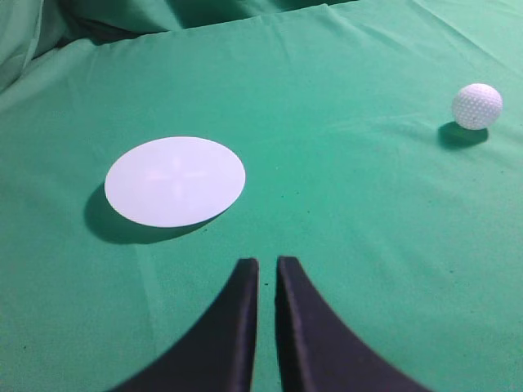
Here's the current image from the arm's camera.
If we only count the gripper's forward direction, how far is the plate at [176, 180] from the fingertips?
22.2 centimetres
hand lined up w/ the plate to within 4 centimetres?
no
